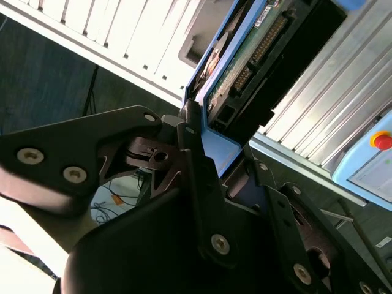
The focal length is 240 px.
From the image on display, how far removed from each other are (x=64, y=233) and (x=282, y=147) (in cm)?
51.3

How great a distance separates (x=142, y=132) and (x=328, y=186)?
23.07 inches

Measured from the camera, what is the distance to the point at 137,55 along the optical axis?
1.462ft

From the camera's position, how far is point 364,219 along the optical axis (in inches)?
67.66

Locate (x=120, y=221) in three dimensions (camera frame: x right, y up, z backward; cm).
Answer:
(-2.1, -2.1, -6.7)

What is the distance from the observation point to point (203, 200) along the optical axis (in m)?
0.08

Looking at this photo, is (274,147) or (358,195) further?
(358,195)

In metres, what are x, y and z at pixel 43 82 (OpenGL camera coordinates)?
(-0.836, 0.346, -1.326)

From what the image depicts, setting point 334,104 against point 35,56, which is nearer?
point 334,104

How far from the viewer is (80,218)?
0.07m

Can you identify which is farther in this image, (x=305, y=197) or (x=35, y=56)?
(x=35, y=56)

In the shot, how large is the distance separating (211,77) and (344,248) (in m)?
0.13

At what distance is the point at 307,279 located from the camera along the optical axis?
72 mm

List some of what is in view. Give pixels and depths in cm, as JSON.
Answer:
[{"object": "disk", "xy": [248, 51], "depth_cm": 12.4}, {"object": "red button", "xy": [381, 141], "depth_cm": 44.4}]

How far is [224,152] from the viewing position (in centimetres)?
13.6

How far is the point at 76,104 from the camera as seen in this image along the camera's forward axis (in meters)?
1.38

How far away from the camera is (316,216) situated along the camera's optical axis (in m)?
0.11

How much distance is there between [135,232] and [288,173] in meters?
1.61
